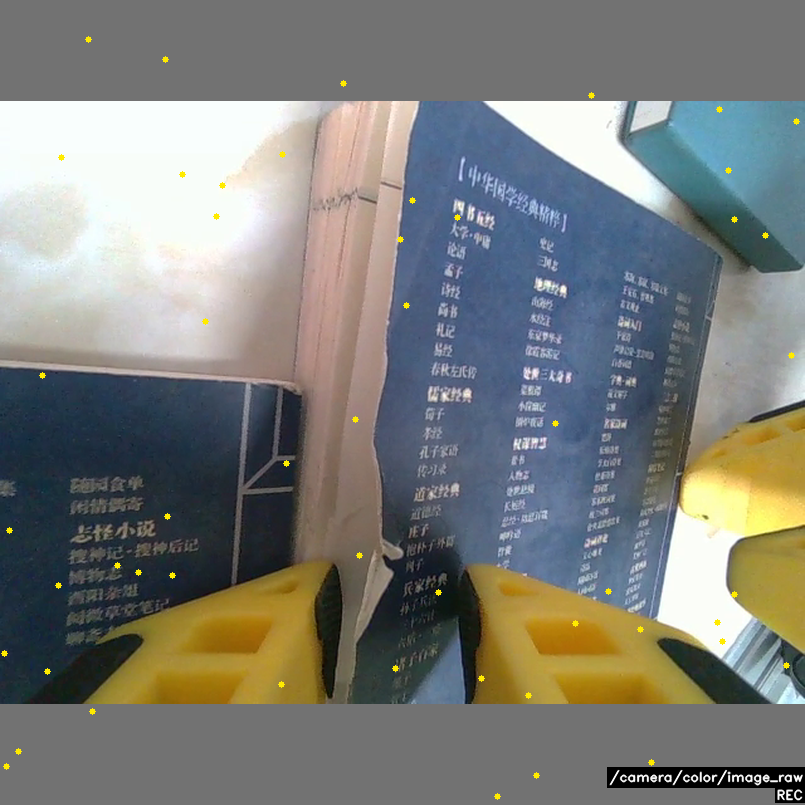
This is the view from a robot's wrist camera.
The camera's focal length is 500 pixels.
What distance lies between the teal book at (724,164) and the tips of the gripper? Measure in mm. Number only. 143
